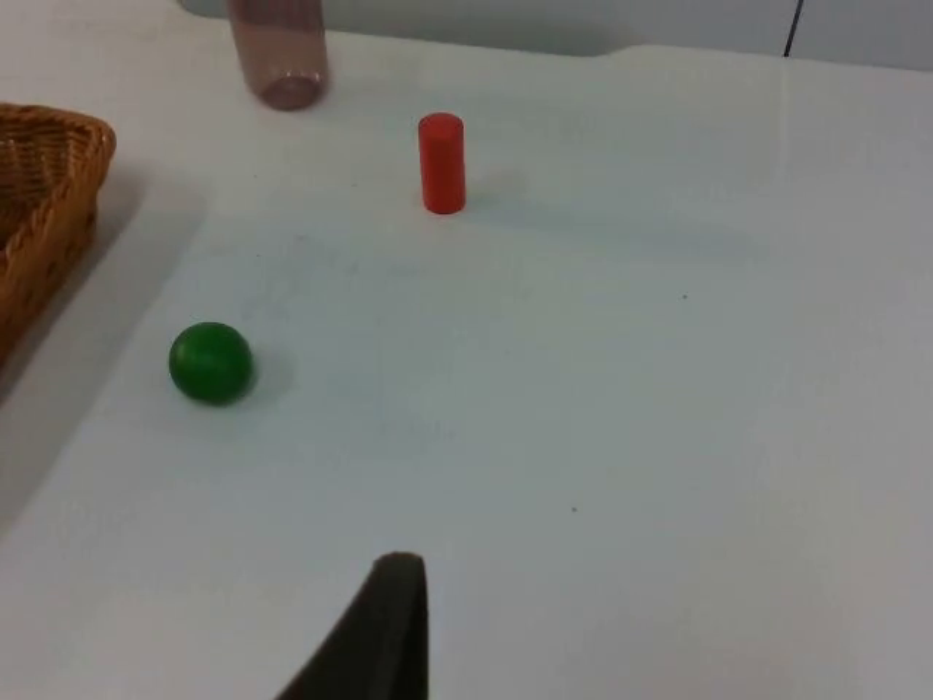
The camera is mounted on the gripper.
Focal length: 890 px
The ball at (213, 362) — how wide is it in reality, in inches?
1.8
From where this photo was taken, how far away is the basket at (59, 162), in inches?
23.0
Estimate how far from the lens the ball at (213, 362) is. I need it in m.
0.475
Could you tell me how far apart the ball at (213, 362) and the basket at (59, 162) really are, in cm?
21.5
